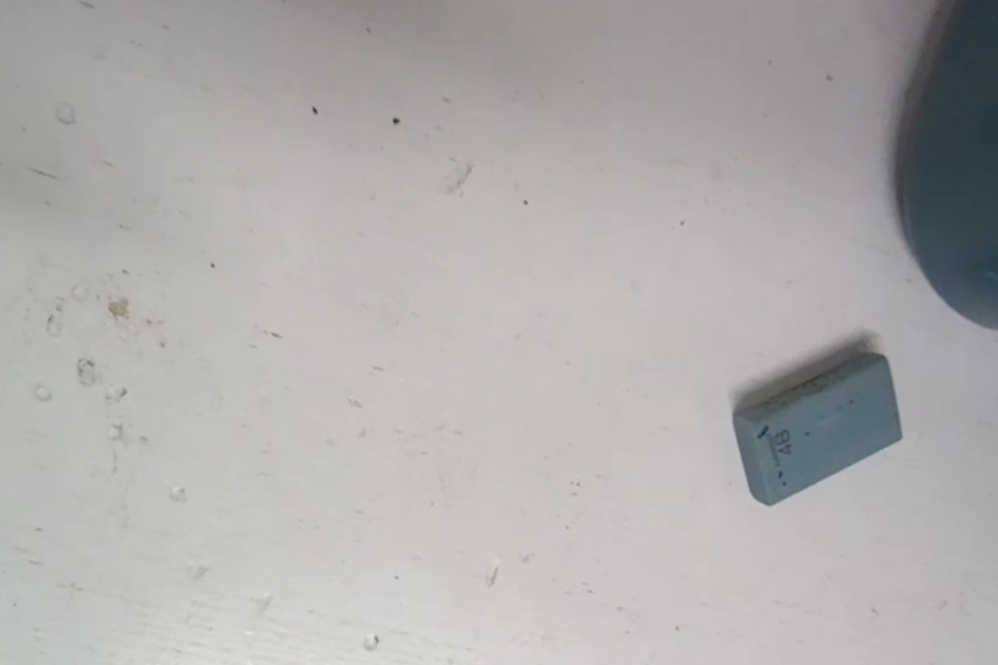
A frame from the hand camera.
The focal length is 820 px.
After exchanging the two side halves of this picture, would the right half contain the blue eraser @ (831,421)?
no

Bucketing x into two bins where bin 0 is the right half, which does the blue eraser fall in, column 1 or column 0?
column 0

